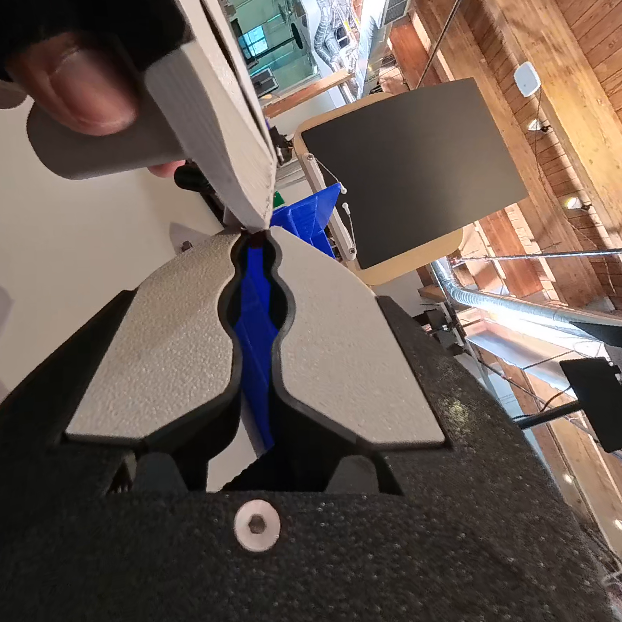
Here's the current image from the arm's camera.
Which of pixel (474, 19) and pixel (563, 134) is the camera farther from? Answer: pixel (474, 19)
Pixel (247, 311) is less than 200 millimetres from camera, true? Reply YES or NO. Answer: NO
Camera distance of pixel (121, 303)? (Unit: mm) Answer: 86 millimetres
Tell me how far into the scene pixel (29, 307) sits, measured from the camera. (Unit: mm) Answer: 144 millimetres
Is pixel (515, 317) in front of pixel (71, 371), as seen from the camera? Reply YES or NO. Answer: NO
